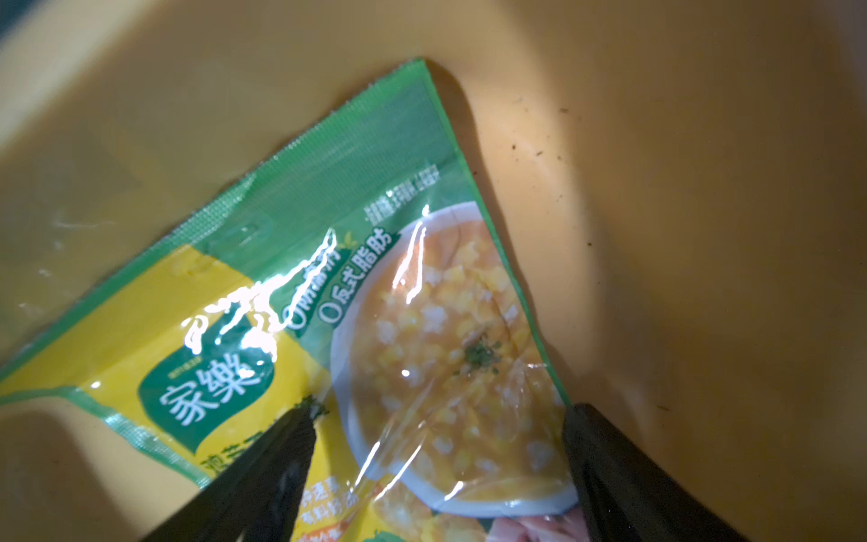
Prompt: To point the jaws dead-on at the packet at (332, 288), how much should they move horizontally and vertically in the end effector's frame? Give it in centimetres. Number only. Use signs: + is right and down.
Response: (-3.3, -3.7)

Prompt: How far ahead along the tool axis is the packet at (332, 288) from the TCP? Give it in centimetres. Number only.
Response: 2.0

